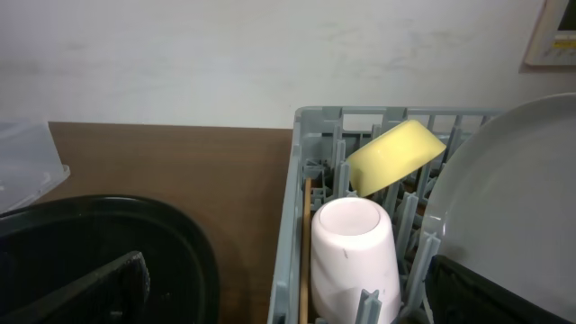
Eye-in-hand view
remaining stroke from the jaw tips to the cup @ [353, 256] ... 3.3 inches
the plate @ [500, 217] distance from fingertips ... 8.4 inches
the cup @ [353, 256] left/right from fingers ... right by 1.8 inches
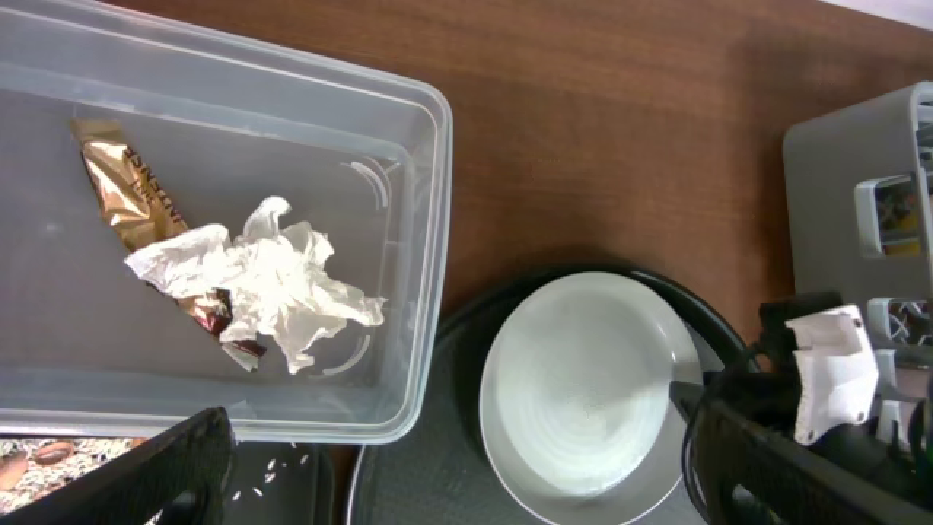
remaining stroke from the jaw tips to the gold-brown wrapper ... 7.6 inches
the white napkin @ [293, 305] distance from fingertips ... 8.3 inches
the gold-brown wrapper left/right from fingers ... left by 7.7 inches
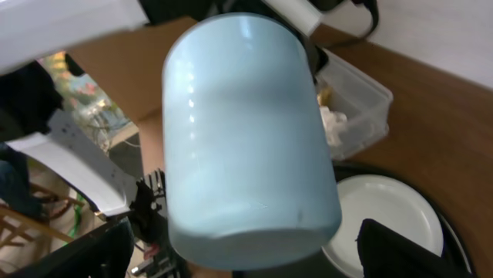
remaining stroke from the jaw tips to the plate @ [377, 198] ... 11.7 inches
the plate @ [377, 198] left/right from fingers ... right by 9.5 inches
